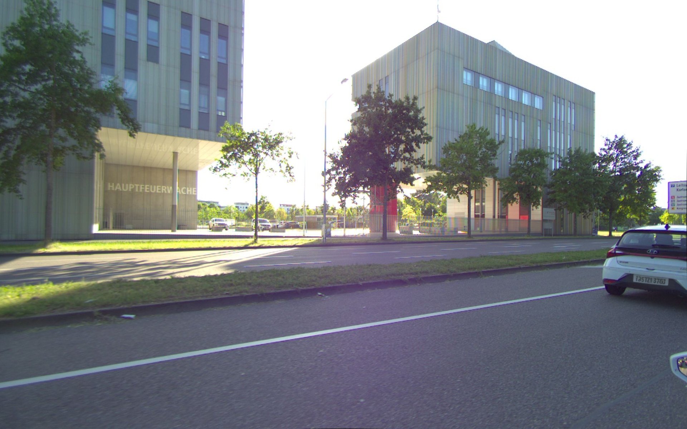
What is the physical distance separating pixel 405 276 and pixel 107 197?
135 feet

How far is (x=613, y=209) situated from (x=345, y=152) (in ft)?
143

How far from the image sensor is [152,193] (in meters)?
40.6

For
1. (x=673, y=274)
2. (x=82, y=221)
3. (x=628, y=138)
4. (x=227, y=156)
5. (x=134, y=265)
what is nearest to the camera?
(x=673, y=274)

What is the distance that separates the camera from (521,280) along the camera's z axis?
27.5 ft

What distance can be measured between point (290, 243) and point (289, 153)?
541 cm

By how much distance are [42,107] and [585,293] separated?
23037 millimetres

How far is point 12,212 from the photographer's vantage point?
817 inches

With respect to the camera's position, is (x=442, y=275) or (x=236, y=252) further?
(x=236, y=252)

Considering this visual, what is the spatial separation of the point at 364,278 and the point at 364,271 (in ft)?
1.47

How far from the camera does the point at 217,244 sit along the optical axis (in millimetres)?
19228

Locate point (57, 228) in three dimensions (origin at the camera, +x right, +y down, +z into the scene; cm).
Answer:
(-1793, 68, 2191)

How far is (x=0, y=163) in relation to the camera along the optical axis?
55.0 feet

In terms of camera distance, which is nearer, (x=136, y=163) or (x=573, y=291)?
(x=573, y=291)

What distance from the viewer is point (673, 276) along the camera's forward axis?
5605 millimetres

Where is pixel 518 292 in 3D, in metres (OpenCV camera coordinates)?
(3.39, 1.43, 6.92)

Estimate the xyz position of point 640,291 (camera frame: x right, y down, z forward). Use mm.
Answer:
(4990, 1220, 5973)

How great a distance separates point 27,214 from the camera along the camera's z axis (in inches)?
831

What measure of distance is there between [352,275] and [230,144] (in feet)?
54.8

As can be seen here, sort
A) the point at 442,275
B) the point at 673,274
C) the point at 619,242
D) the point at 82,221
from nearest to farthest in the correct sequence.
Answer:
1. the point at 673,274
2. the point at 619,242
3. the point at 442,275
4. the point at 82,221

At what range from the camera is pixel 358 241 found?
24174 millimetres

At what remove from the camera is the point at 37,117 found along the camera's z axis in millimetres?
15974

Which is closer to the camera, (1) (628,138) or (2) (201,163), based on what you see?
(2) (201,163)
